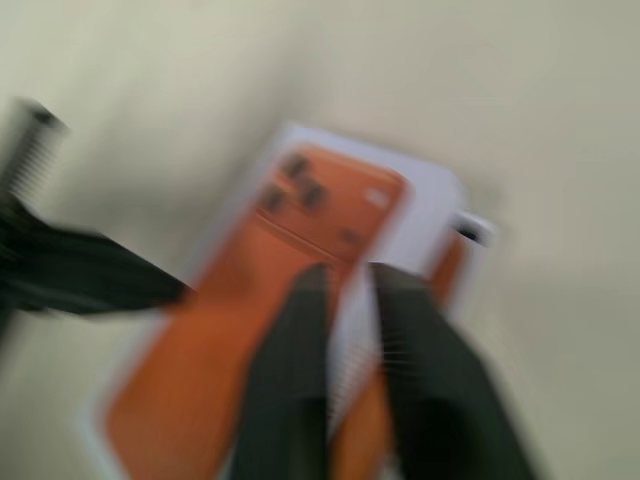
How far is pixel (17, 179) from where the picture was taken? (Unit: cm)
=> It's 14.4 centimeters away.
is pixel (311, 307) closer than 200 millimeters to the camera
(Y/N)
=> Y
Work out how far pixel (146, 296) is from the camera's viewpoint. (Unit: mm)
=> The camera is 145 millimeters from pixel (146, 296).
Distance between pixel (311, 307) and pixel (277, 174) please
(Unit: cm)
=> Roughly 12.1 centimeters.
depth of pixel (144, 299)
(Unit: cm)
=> Somewhere near 14.5 centimeters.
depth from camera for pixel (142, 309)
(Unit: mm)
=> Maybe 145 millimeters.
